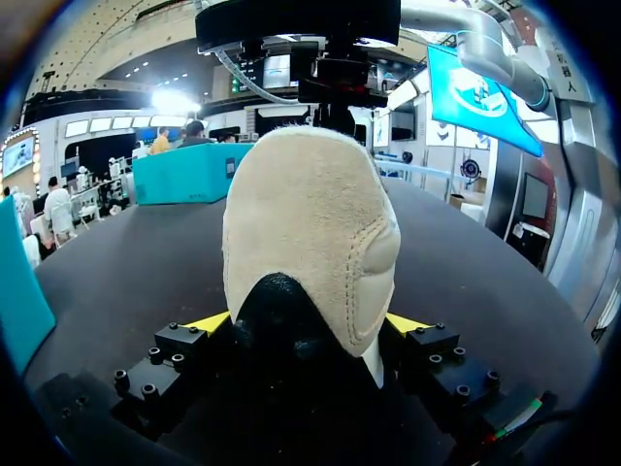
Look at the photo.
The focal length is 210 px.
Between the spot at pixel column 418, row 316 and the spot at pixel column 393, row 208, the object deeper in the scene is the spot at pixel column 393, row 208.
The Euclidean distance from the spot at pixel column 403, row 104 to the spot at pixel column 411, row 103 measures 0.9 ft.
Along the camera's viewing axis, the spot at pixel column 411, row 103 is 13.9 ft out.
